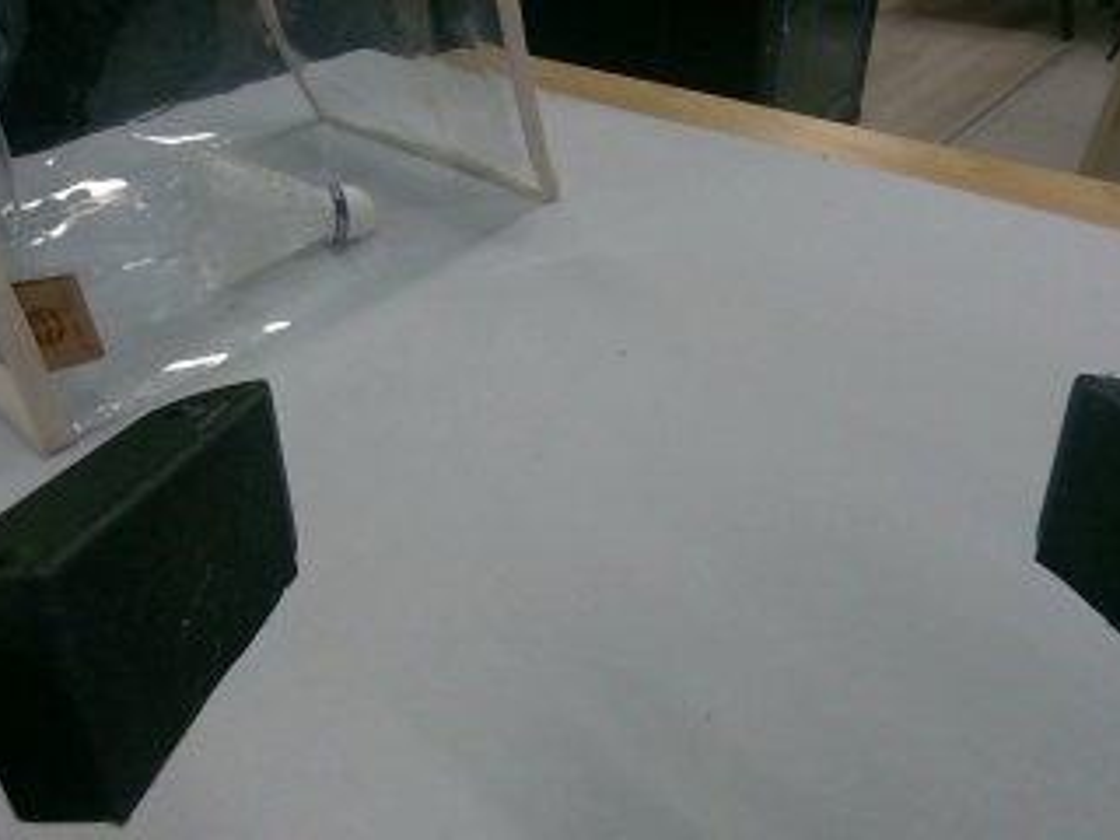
Q: What's the 3D distance the small brown label at (54, 302) to the shuttlecock at (271, 218) (inches)? Return JSON.
A: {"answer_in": 5.4}
Q: Please tell me how long the small brown label at (54, 302) is. Report lengths in inches. Return JSON.
A: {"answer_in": 1.2}
